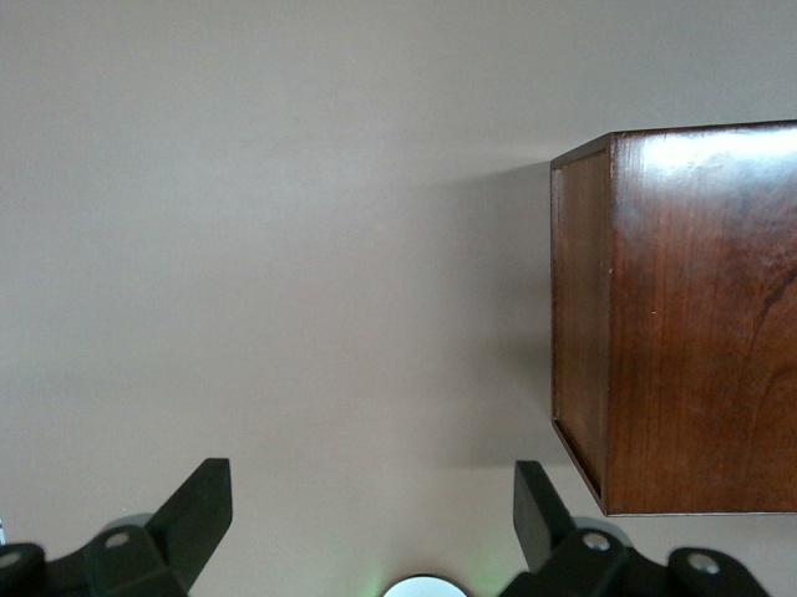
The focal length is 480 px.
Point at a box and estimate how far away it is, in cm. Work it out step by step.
Pixel: (679, 319)
Opposite edges: (673, 128), (673, 513)
Apparent span = 513 - 128 = 385 px
Physical span ≈ 34.0 cm
Depth = focal length × physical span / apparent span = 480 × 34.0 / 385 = 42.4 cm
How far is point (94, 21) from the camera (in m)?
0.601
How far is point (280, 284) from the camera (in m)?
0.646
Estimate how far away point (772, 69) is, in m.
0.562
